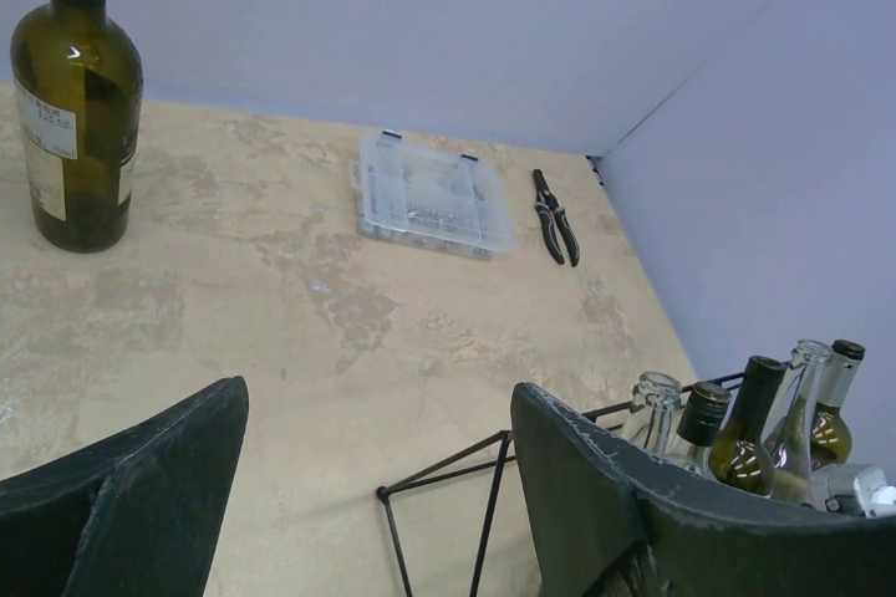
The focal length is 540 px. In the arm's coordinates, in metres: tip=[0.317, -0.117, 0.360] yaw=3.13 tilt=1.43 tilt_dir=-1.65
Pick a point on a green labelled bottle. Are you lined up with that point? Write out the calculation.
Green labelled bottle: pixel (74, 55)
Where the gripper would land if lowered straight down: (194, 554)
Offset right in the picture ≈ -0.152 m
Offset up in the picture ≈ 0.240 m
Picture right, in the arm's axes = (cos(yaw), sin(yaw)) = (cos(3.13), sin(3.13)) = (-1.000, 0.012)
Picture up, in the arm's axes = (-sin(yaw), cos(yaw)) = (-0.012, -1.000)
Move = offset right * picture right + offset up * picture up = -0.152 * (-1.000, 0.012) + 0.240 * (-0.012, -1.000) = (0.149, -0.242) m
New position = tip + move = (0.317, -0.117) + (0.149, -0.242) = (0.466, -0.359) m
Length of the move = sqrt(0.149^2 + (-0.242)^2) = 0.284 m
Lined up (within 0.02 m)? 0.284 >= 0.02, so no
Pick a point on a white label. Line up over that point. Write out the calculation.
White label: pixel (47, 123)
Where the gripper would land if lowered straight down: (194, 554)
Offset right in the picture ≈ -0.164 m
Offset up in the picture ≈ 0.224 m
Picture right, in the arm's axes = (cos(yaw), sin(yaw)) = (cos(3.13), sin(3.13)) = (-1.000, 0.012)
Picture up, in the arm's axes = (-sin(yaw), cos(yaw)) = (-0.012, -1.000)
Move = offset right * picture right + offset up * picture up = -0.164 * (-1.000, 0.012) + 0.224 * (-0.012, -1.000) = (0.161, -0.226) m
New position = tip + move = (0.317, -0.117) + (0.161, -0.226) = (0.478, -0.343) m
Length of the move = sqrt(0.161^2 + (-0.226)^2) = 0.277 m
Lined up before moving (within 0.02 m)? 0.277 >= 0.02, so no
